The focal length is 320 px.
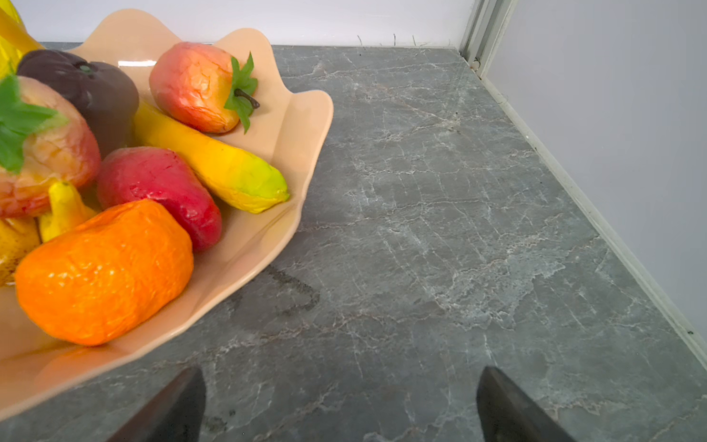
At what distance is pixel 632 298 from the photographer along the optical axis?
0.694ft

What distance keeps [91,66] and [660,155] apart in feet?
1.311

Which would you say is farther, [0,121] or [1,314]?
[1,314]

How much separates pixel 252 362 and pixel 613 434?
17.6cm

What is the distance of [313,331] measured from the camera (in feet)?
0.570

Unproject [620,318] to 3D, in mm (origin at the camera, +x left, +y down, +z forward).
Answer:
(-158, 54, 202)

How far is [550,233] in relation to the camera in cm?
23.7

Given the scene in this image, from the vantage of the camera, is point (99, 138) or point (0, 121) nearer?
point (0, 121)

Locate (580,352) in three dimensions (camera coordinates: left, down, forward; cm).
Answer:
(-12.4, 6.7, 18.6)

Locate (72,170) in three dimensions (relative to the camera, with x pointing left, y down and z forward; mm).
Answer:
(112, -19, 121)

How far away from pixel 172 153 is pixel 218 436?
0.133 meters

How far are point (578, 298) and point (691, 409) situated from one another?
0.208 ft

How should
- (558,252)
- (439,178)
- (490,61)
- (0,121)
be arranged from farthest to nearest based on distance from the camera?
(490,61)
(439,178)
(558,252)
(0,121)

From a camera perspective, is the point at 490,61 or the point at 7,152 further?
the point at 490,61

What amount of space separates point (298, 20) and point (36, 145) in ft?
1.063

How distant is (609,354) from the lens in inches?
7.37

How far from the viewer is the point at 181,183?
0.516ft

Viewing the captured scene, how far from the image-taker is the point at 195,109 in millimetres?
195

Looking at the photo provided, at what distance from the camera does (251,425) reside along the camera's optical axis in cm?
14.6

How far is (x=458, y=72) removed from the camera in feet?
1.227

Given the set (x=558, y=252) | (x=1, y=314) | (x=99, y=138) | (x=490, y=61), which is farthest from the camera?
(x=490, y=61)

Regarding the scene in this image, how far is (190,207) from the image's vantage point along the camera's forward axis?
152 millimetres

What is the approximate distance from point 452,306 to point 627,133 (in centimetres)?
23.6
